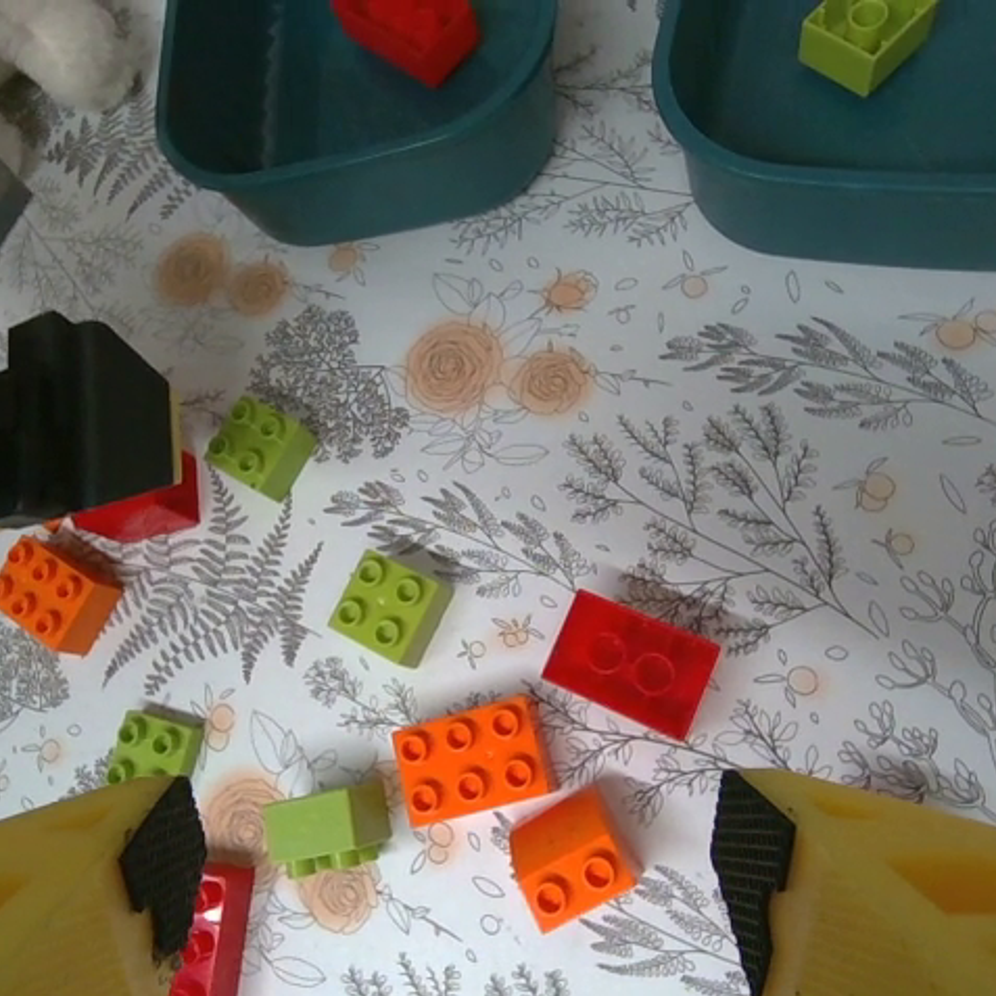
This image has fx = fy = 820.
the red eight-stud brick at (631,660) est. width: 1.2in
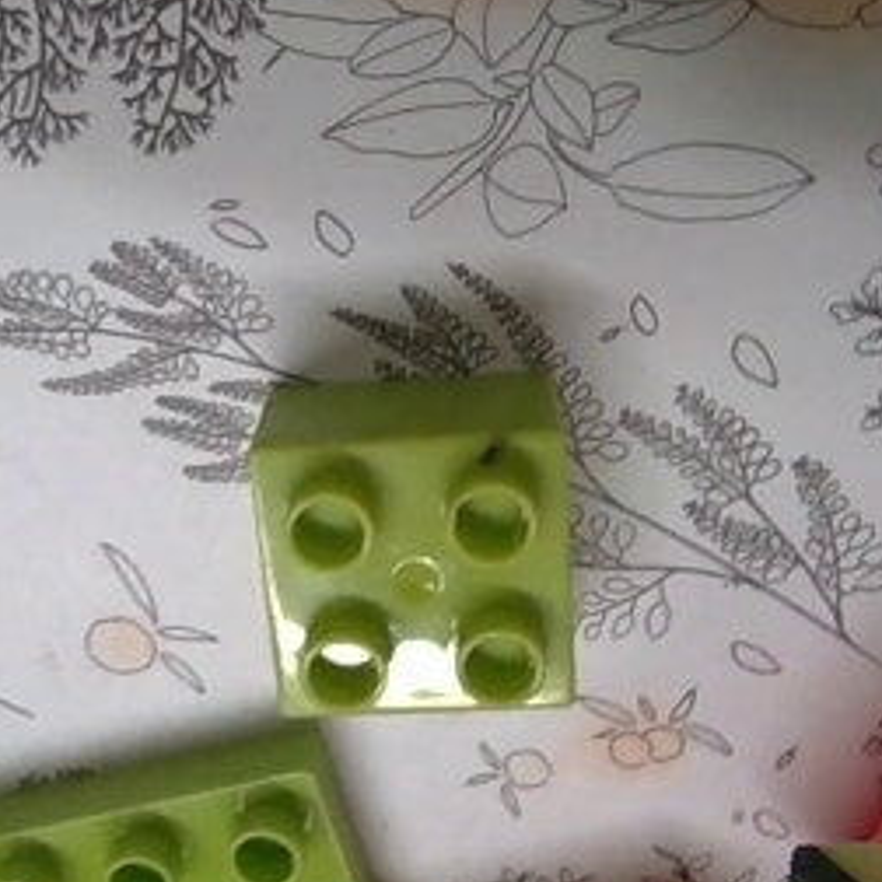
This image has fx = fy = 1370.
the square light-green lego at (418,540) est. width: 1.2in
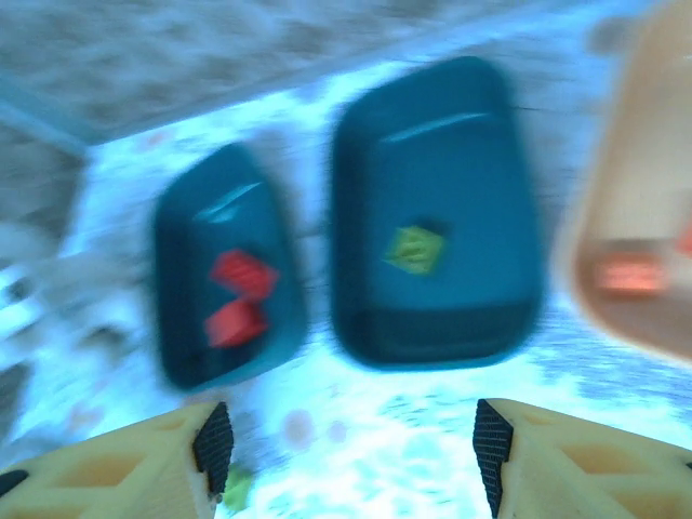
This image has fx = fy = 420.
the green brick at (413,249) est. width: 1.6in
